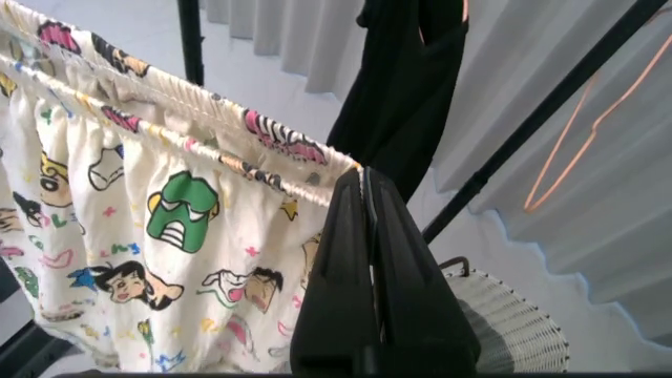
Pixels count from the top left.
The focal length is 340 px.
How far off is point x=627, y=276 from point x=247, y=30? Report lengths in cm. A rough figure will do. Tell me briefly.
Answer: In the real scene, point x=247, y=30 and point x=627, y=276 are separated by 195 cm, point to point.
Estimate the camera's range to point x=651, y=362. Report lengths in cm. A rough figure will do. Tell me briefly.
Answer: The distance from the camera to point x=651, y=362 is 125 cm.
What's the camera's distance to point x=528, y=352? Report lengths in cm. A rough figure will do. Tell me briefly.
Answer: The depth of point x=528, y=352 is 81 cm.
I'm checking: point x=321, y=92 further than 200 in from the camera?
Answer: no
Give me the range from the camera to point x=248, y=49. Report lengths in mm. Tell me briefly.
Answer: In camera coordinates, point x=248, y=49 has a depth of 1757 mm.
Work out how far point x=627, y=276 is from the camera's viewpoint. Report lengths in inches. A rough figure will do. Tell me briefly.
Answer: From where the picture was taken, point x=627, y=276 is about 48 in away.
